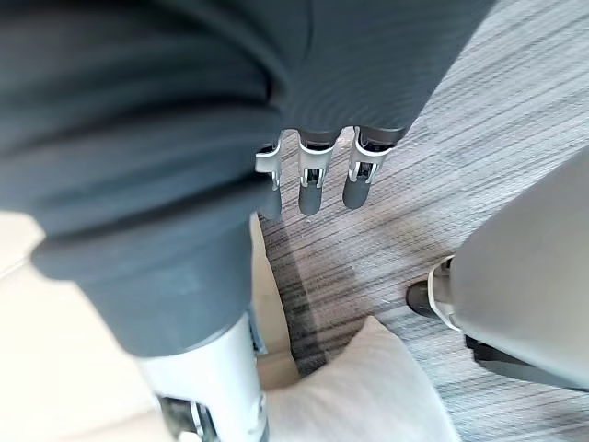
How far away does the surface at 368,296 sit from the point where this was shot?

It's about 20.9 in away.

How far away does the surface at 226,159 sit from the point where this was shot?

It's about 2.4 in away.

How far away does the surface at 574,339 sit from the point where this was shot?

It's about 4.7 in away.

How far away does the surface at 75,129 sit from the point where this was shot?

It's about 1.7 in away.

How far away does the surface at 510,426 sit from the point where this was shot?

It's about 16.9 in away.

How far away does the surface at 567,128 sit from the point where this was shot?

It's about 17.3 in away.

